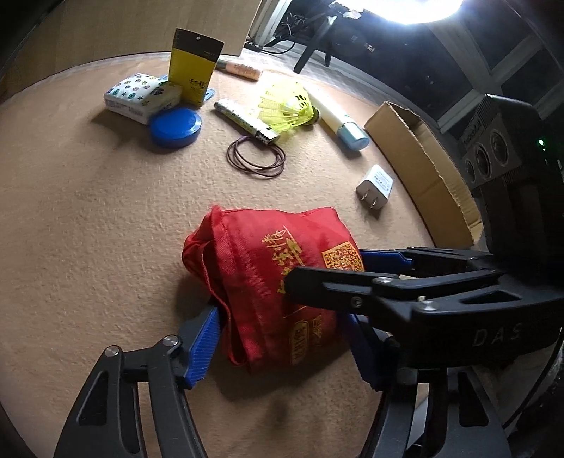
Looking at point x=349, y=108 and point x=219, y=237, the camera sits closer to point x=219, y=237.
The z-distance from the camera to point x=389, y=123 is 27.0 cm.
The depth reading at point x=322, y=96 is 25.7 cm.
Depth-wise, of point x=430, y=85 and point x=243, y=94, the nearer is point x=243, y=94.
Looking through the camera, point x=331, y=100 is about 26.0 cm away.
